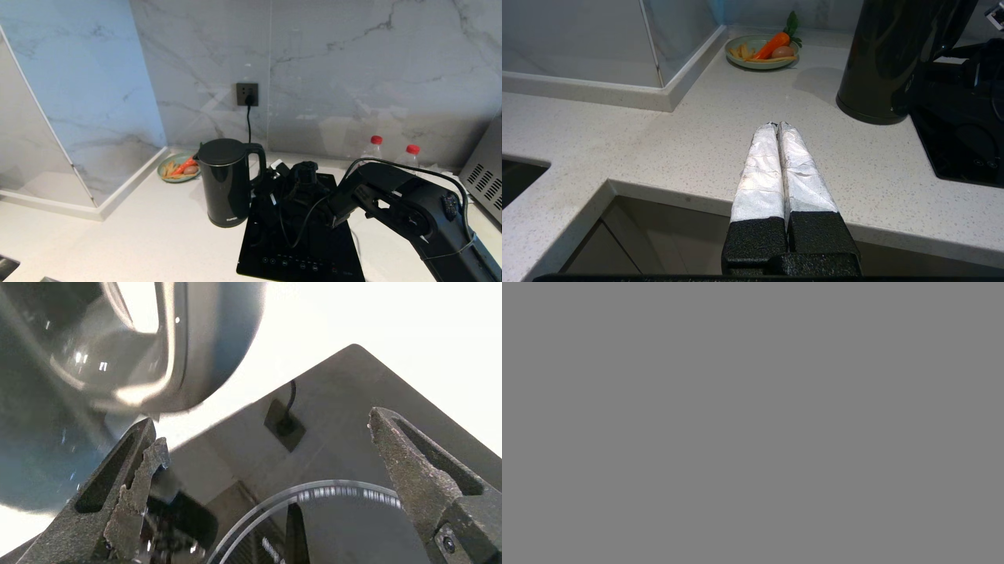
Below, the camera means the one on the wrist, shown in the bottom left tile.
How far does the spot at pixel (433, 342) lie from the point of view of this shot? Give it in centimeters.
From where the picture was taken, the spot at pixel (433, 342) is about 22.9 centimeters away.

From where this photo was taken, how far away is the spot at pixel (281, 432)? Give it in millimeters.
The distance between the lens and the spot at pixel (281, 432) is 182 millimeters.

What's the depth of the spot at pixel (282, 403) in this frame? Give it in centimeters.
The distance between the lens and the spot at pixel (282, 403) is 19.4 centimeters.

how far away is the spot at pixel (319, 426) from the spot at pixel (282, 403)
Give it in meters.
The vector from the spot at pixel (282, 403) to the spot at pixel (319, 426) has a length of 0.029 meters.

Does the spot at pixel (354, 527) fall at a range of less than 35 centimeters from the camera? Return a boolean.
true

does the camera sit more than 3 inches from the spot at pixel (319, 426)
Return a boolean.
true

